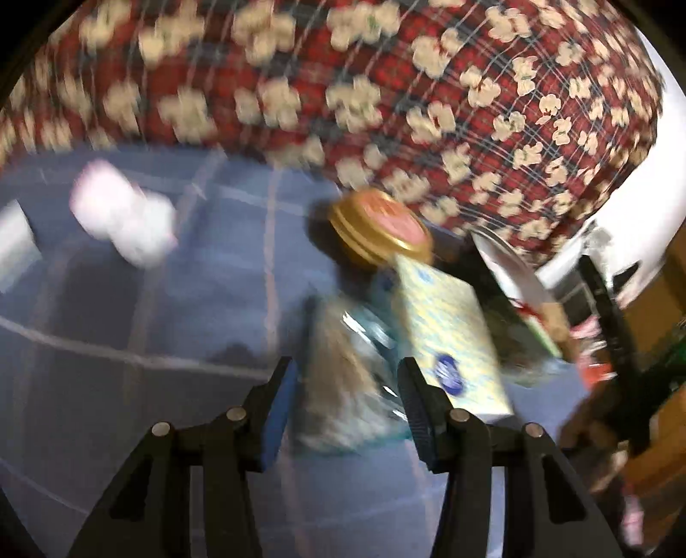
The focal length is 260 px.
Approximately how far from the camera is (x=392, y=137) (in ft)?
1.024

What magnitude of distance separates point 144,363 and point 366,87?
343 mm

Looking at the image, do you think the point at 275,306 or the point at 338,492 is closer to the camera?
the point at 338,492

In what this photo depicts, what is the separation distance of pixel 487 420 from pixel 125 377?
0.225 metres

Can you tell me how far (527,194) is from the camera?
0.438 meters

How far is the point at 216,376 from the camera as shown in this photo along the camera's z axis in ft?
0.444

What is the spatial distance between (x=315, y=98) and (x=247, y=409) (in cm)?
31.6

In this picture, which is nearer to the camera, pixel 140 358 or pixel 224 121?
pixel 140 358

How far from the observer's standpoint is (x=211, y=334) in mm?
149

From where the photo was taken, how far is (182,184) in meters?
0.219

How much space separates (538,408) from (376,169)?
0.419 m

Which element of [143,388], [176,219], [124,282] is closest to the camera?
[143,388]

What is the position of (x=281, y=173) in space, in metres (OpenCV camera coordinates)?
(-0.084, -0.159, 0.311)

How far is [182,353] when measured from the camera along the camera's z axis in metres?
0.132

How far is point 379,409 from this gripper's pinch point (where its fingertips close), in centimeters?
3.3

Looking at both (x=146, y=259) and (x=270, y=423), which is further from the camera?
(x=146, y=259)

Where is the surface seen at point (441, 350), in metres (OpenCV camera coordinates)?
(0.060, 0.034, 0.156)

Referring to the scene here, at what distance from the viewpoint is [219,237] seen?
0.661ft

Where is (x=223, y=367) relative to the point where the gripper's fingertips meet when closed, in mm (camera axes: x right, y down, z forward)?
(-73, 8, 10)

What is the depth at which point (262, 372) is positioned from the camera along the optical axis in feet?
0.499

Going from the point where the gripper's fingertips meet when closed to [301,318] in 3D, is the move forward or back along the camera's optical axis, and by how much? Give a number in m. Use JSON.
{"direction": "forward", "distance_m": 0.062}

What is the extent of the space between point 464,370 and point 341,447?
90 mm

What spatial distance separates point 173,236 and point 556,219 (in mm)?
802

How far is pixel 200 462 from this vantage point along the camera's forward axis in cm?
6.1

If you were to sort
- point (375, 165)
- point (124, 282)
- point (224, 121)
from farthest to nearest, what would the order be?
point (375, 165) → point (224, 121) → point (124, 282)

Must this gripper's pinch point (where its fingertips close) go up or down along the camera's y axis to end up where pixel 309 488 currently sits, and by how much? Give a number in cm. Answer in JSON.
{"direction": "down", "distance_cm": 7.3}

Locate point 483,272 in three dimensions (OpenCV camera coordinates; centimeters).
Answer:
(15.6, -2.6, 27.0)
